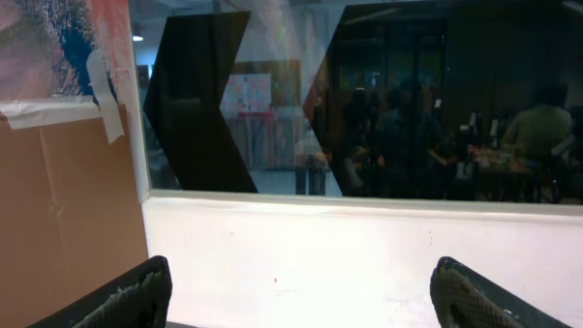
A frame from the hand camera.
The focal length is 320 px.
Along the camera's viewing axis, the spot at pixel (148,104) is seventy-nine centimetres out.
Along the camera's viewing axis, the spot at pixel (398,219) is sixty-eight centimetres out.
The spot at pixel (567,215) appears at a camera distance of sixty-two centimetres.
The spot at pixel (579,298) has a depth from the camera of sixty-four centimetres.
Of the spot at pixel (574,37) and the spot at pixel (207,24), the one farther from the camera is the spot at pixel (207,24).
